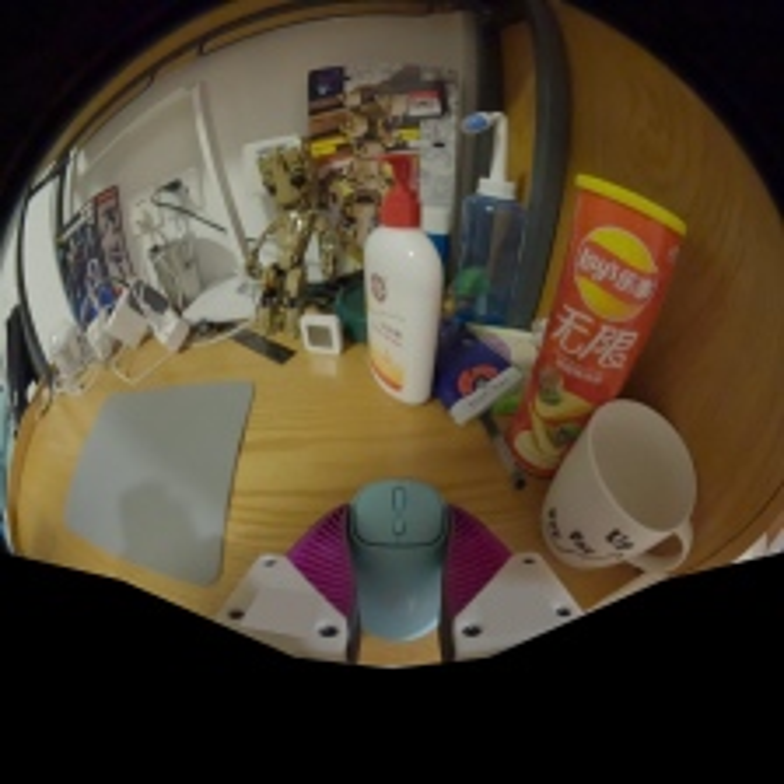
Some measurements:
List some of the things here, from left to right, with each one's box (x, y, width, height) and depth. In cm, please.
- white power adapter: [130, 280, 59, 74]; 32.5 cm
- gold robot figurine: [245, 144, 91, 192]; 26.9 cm
- small white square device: [301, 315, 42, 39]; 31.9 cm
- gold robot figurine: [332, 154, 64, 112]; 33.5 cm
- white pump bottle: [364, 154, 80, 252]; 19.0 cm
- blue transparent bottle: [452, 112, 73, 214]; 32.0 cm
- black pen: [480, 410, 45, 80]; 23.8 cm
- red chip canister: [508, 175, 178, 301]; 10.2 cm
- white mug: [542, 399, 154, 175]; 16.9 cm

